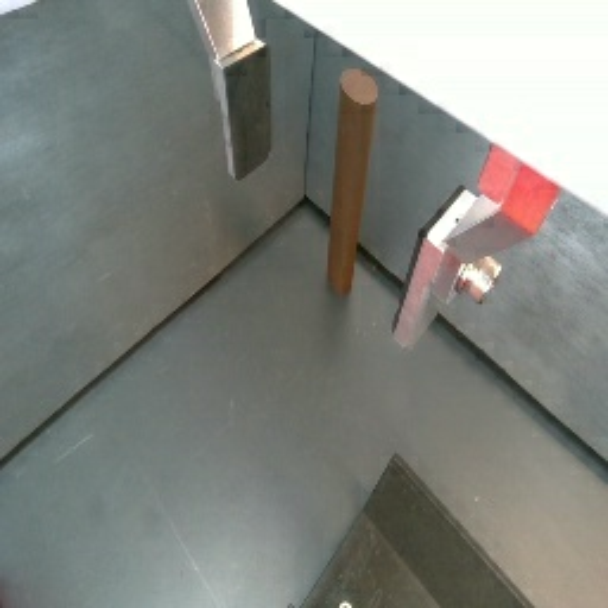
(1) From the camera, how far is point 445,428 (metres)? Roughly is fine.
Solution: 0.30
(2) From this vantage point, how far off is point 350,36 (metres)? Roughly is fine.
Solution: 0.08
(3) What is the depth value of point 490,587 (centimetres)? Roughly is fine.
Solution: 22
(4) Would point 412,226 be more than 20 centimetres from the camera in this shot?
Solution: yes
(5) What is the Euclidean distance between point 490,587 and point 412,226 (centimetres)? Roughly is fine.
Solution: 22
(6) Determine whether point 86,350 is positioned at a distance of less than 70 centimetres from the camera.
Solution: yes
